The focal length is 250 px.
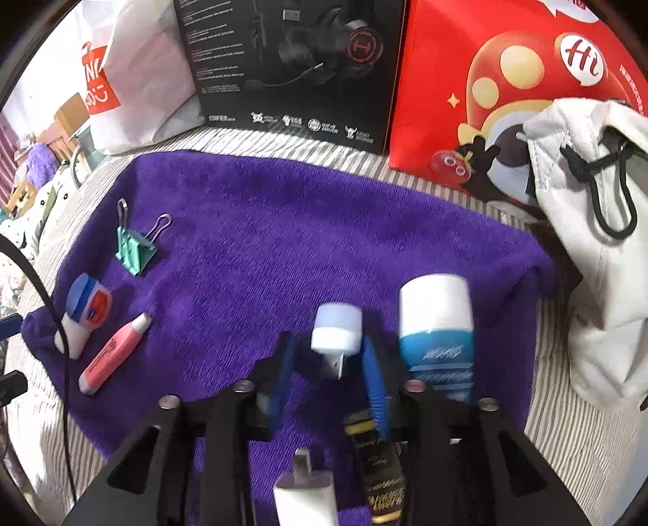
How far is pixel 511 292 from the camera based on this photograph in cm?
11.4

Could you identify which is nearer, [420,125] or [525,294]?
[525,294]

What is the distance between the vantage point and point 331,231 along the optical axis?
0.505 feet

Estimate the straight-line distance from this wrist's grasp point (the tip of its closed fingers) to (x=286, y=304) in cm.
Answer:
3.3

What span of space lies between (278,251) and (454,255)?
107 millimetres

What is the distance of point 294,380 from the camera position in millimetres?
118

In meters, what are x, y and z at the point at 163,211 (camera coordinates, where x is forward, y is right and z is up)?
(0.170, -0.139, 0.053)

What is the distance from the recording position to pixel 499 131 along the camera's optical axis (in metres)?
0.110

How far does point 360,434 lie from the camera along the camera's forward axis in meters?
0.098

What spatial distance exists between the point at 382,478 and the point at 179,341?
0.134 meters

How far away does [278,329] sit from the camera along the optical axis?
13.1 centimetres

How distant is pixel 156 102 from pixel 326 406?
325mm

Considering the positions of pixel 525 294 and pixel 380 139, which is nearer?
pixel 525 294

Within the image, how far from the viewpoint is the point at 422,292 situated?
0.341 ft

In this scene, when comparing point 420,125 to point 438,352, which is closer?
point 438,352

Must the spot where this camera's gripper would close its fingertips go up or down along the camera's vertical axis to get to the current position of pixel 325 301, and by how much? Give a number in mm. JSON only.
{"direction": "up", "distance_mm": 22}

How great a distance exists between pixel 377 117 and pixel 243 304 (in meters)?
0.170

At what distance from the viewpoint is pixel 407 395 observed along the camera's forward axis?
0.238 feet

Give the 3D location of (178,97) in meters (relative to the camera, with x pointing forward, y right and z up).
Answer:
(0.188, -0.170, 0.200)

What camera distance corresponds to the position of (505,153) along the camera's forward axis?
120 mm

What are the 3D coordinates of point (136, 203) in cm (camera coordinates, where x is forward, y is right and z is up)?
(16.9, -17.5, 6.5)

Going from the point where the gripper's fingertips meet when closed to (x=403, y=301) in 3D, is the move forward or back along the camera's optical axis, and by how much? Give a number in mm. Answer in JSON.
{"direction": "back", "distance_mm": 18}

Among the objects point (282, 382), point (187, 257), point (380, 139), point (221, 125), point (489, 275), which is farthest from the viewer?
point (221, 125)

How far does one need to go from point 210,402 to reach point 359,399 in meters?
0.073

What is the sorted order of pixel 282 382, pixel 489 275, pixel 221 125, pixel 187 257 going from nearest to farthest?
pixel 282 382, pixel 489 275, pixel 187 257, pixel 221 125

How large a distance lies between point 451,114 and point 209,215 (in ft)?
0.602

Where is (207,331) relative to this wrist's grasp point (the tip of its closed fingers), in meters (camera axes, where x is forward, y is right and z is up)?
(0.000, -0.072, 0.003)
